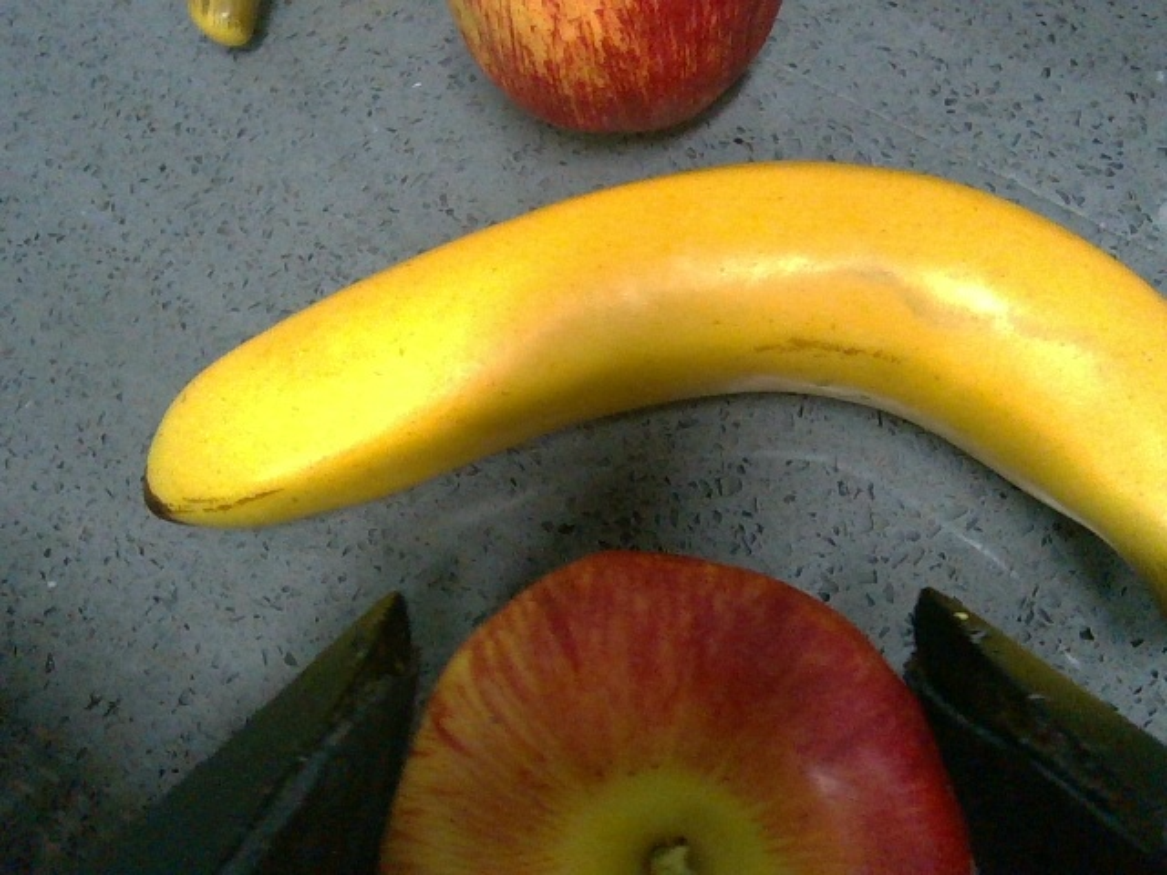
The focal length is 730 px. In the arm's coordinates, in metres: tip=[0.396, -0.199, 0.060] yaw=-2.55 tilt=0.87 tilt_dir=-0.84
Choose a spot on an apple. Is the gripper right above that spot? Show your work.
Apple: pixel (675, 730)
Going straight down, the gripper lands at: (656, 579)
Gap right in the image ≈ 0.002 m
Gap up in the image ≈ -0.020 m
Image right, in the arm's axes = (cos(yaw), sin(yaw)) = (cos(-2.55), sin(-2.55)) = (-0.830, -0.558)
Image up, in the arm's axes = (-sin(yaw), cos(yaw)) = (0.558, -0.830)
Move = gap right × image right + gap up × image up = 0.002 × (-0.830, -0.558) + (-0.020) × (0.558, -0.830) = (-0.013, 0.015) m
Goal = tip + move = (0.396, -0.199) + (-0.013, 0.015) = (0.383, -0.184) m
Distance to move = √((-0.013)² + 0.015²) = 0.01985 m
Lined up (within 0.02 m)? 0.01985 < 0.02, so yes
